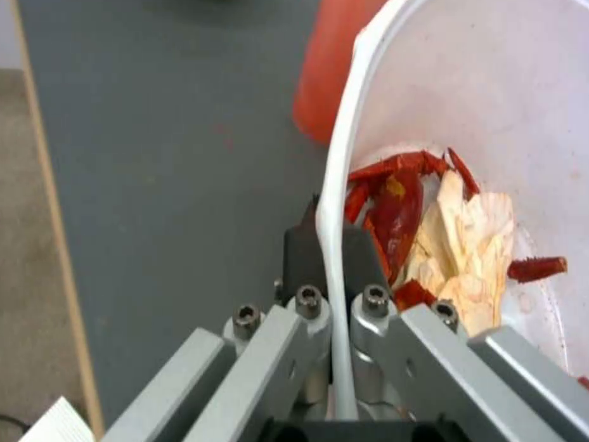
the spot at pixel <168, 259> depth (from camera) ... 217 millimeters
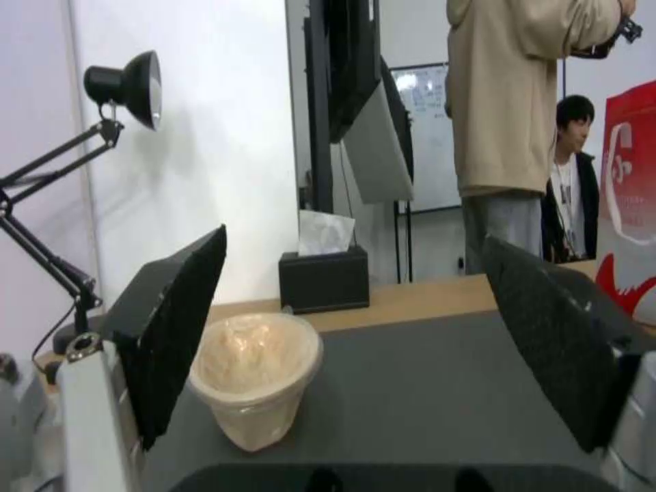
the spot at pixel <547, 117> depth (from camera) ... 1172 millimeters
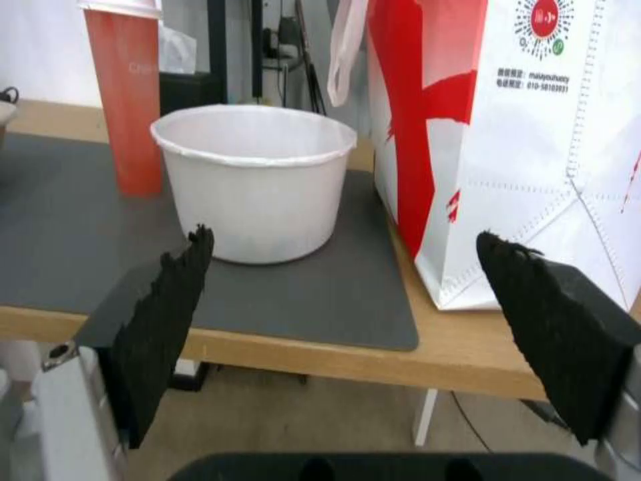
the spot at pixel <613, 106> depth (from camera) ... 244 millimeters
